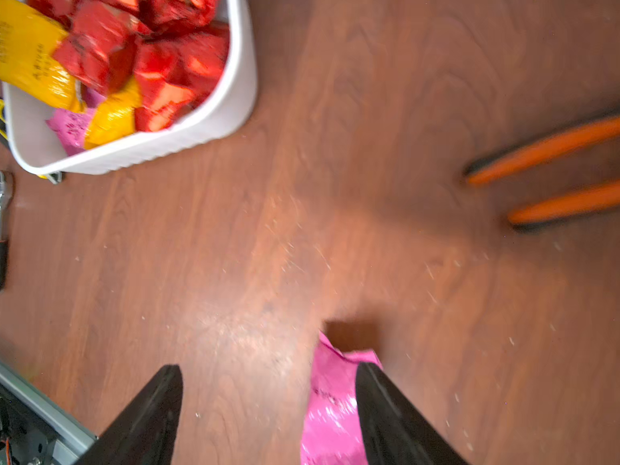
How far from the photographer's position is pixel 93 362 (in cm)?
27.3

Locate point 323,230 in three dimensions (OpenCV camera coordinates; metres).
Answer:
(0.009, -0.002, 0.222)

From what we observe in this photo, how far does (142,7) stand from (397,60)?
19.5 centimetres

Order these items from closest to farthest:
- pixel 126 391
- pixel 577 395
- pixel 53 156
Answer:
pixel 577 395 < pixel 53 156 < pixel 126 391

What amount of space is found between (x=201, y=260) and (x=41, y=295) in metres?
0.238

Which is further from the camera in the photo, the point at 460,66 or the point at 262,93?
the point at 262,93

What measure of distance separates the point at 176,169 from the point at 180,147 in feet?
0.081

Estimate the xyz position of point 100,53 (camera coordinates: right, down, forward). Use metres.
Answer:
(-0.143, -0.115, 0.163)

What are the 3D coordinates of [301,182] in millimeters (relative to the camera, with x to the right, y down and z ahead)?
(-9, -39, 225)

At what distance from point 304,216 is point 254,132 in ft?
0.271

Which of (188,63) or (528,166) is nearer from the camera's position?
(188,63)

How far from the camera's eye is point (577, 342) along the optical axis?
0.632ft

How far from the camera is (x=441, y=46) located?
205 millimetres

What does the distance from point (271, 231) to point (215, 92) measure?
0.108 m

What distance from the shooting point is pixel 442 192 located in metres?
0.206

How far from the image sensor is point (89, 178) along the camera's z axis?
0.271 meters

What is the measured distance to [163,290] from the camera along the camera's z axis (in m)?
0.253

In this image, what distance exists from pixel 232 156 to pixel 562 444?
0.969 feet

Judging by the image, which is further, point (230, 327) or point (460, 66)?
point (230, 327)

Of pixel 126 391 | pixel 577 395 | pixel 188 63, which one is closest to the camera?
pixel 188 63

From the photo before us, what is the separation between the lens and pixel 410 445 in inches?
2.63

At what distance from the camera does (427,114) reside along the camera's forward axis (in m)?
0.207

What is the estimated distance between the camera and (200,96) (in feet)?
0.581
